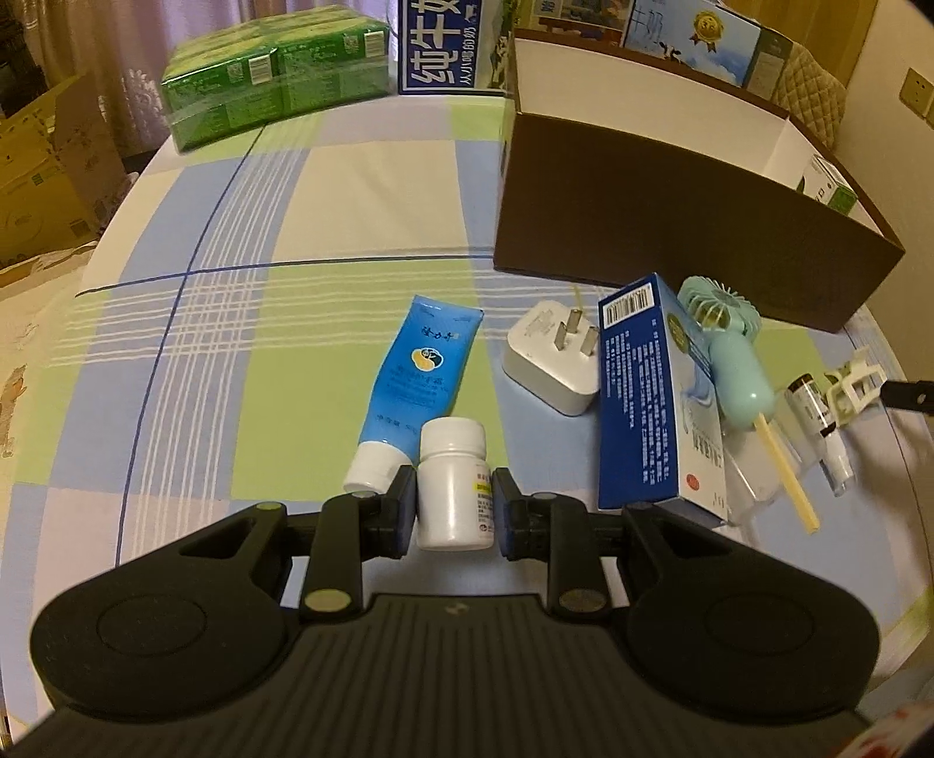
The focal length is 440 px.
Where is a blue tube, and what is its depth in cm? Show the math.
Location: (423, 367)
Endpoints: (382, 364), (456, 389)
Apparent size = √((456 − 382)² + (389 − 364)²) = 78 px
Real size ≈ 4.3 cm
Distance from the camera = focal length × real size / apparent size = 440 × 4.3 / 78 = 24.3 cm
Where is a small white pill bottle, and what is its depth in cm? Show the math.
Location: (455, 498)
Endpoints: (417, 483), (490, 483)
Apparent size = 490 − 417 = 73 px
Real size ≈ 2.4 cm
Distance from the camera = focal length × real size / apparent size = 440 × 2.4 / 73 = 14.5 cm
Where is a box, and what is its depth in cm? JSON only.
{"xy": [637, 164], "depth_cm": 21.1}
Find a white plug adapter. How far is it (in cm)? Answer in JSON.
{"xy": [549, 356], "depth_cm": 22.9}
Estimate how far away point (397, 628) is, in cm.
5.5
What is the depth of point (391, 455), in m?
0.192
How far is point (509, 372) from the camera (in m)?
0.247
